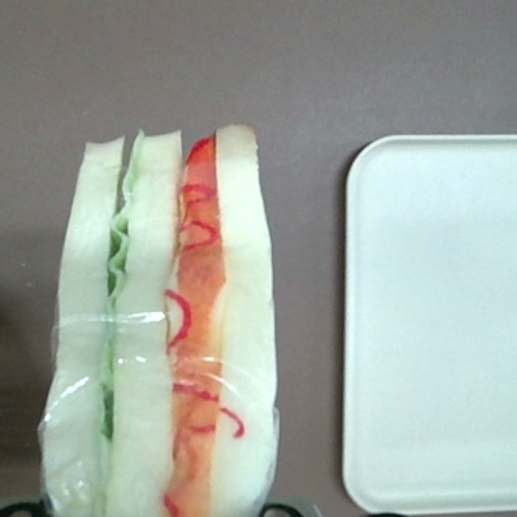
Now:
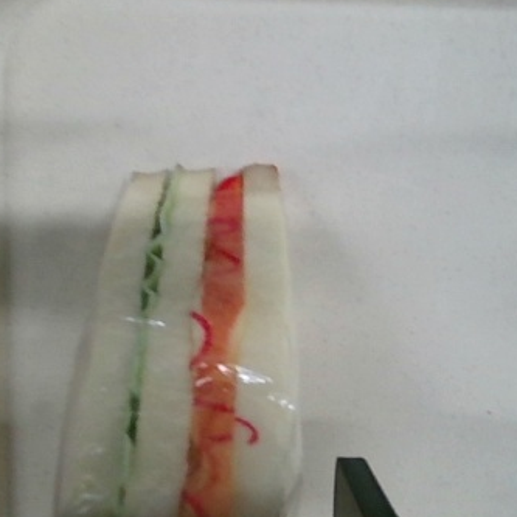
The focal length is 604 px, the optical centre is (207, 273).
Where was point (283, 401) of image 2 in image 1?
moved
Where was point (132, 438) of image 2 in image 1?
moved
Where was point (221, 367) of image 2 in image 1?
moved
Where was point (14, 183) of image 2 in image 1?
[366, 235]
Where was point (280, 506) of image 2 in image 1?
moved
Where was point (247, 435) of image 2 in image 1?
moved
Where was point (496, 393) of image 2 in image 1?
out of view
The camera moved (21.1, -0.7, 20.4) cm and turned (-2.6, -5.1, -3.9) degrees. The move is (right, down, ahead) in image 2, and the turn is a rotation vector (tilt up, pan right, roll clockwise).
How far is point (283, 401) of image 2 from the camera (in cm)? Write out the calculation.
Same point in image 1: it moved, so can't triangulate
Estimated depth ≈ 13.8 cm
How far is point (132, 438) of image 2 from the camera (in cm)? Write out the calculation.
Same point in image 1: it moved, so can't triangulate
Estimated depth ≈ 13.3 cm
